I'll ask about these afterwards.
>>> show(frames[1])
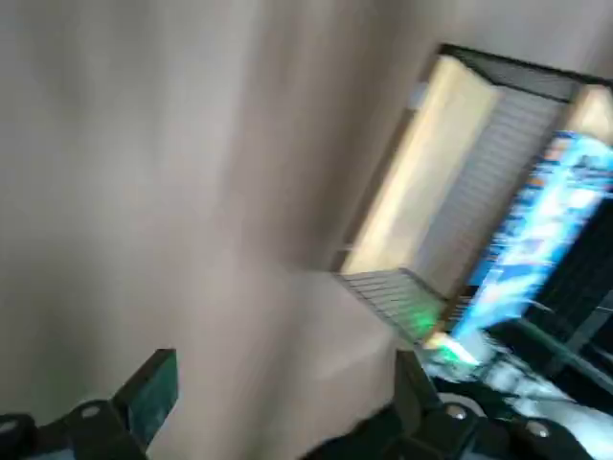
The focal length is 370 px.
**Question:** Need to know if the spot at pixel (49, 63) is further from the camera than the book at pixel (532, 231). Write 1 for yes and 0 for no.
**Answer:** 0

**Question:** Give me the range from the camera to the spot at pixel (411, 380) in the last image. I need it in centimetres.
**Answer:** 11.4cm

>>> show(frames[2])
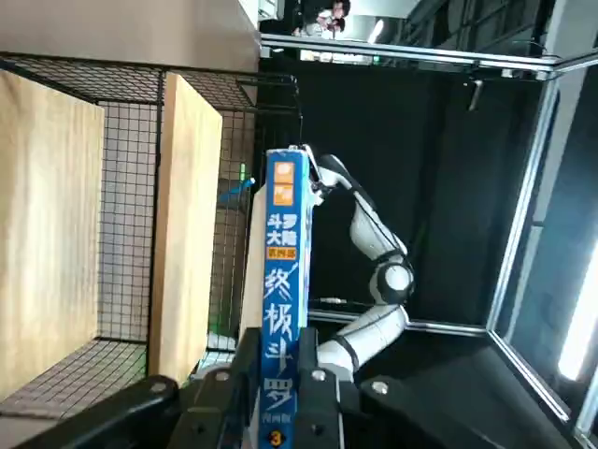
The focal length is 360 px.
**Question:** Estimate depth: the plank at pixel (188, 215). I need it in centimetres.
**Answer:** 33.6cm

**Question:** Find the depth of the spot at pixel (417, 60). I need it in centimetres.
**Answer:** 139.4cm

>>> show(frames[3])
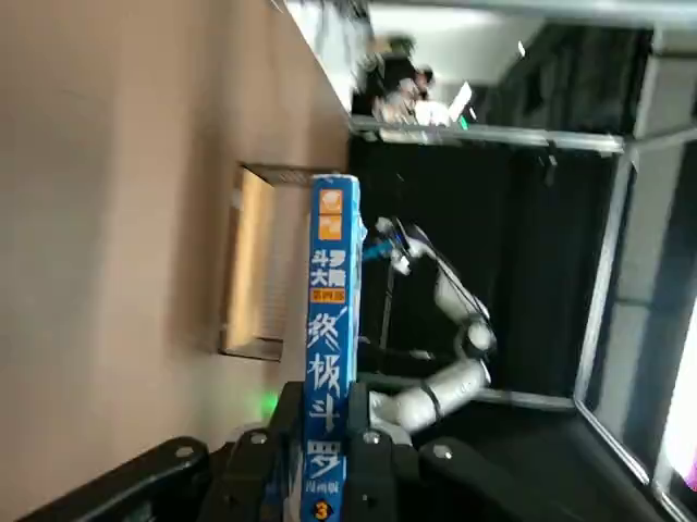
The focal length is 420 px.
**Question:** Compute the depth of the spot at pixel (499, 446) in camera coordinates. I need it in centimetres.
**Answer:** 164.1cm

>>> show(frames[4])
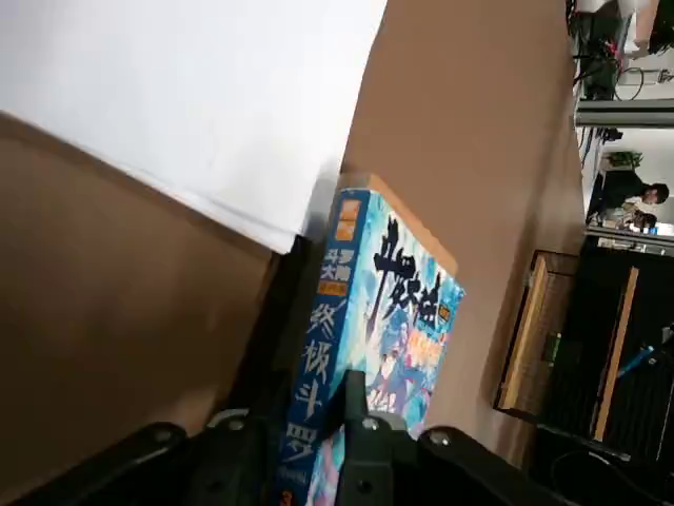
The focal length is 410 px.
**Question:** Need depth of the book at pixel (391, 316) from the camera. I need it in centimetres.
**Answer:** 17.7cm

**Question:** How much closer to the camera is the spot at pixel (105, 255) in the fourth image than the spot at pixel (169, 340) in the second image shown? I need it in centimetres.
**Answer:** 19.3cm

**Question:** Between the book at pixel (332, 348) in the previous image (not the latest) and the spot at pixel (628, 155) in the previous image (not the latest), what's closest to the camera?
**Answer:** The book at pixel (332, 348) in the previous image (not the latest)

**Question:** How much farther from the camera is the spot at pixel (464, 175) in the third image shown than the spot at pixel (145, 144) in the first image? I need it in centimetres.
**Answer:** 154.3cm

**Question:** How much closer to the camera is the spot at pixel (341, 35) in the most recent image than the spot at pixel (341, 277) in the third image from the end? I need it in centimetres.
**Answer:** 136.5cm

